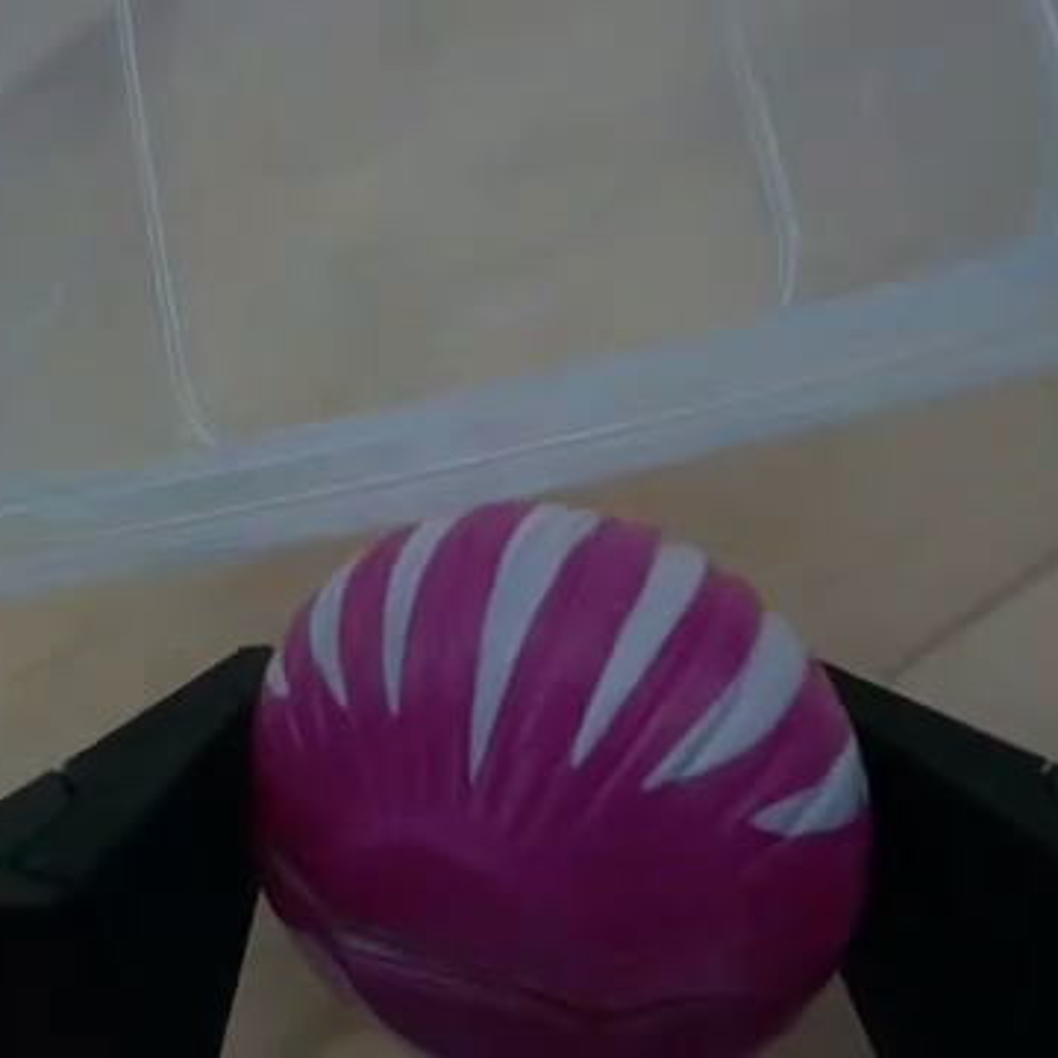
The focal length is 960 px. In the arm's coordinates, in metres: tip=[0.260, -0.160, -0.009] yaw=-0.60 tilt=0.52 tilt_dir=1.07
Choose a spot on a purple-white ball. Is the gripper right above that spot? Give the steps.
Purple-white ball: at (559, 777)
Going straight down, the gripper lands at: (520, 703)
Error right in the image ~ 0.001 m
Error up in the image ~ -0.005 m
Image right, in the arm's axes = (cos(yaw), sin(yaw)) = (cos(-0.60), sin(-0.60)) = (0.825, -0.565)
Image up, in the arm's axes = (-sin(yaw), cos(yaw)) = (0.565, 0.825)
Move = error right * image right + error up * image up = 0.001 * (0.825, -0.565) + (-0.005) * (0.565, 0.825) = (-0.002, -0.005) m
Goal = tip + move = (0.260, -0.160) + (-0.002, -0.005) = (0.258, -0.165) m
Distance to move = sqrt((-0.002)**2 + (-0.005)**2) = 0.005 m
Lined up (within 0.02 m)? 0.005 < 0.02, so yes
